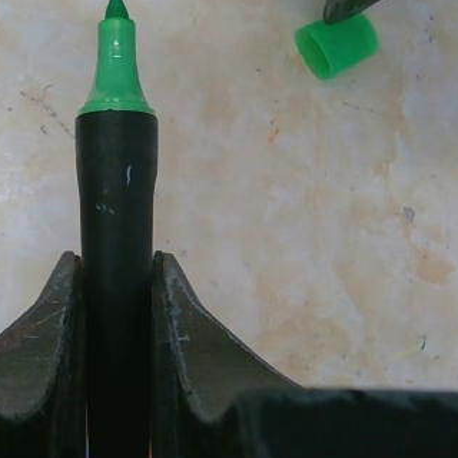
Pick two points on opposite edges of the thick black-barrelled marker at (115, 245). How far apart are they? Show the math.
True size ≈ 1.3 cm
Endpoints: (82, 245), (152, 245)
Size in the image = 152 - 82 = 70 px
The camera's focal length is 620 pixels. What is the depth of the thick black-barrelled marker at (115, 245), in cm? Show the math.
Depth = focal length × true size / size in the image = 620 × 1.3 / 70 = 11.5 cm
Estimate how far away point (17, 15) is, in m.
0.261
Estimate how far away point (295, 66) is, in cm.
28.6
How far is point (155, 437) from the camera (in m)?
0.105
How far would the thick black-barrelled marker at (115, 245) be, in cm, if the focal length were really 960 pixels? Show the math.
Depth = focal length × true size / size in the image = 960 × 1.3 / 70 = 17.8 cm
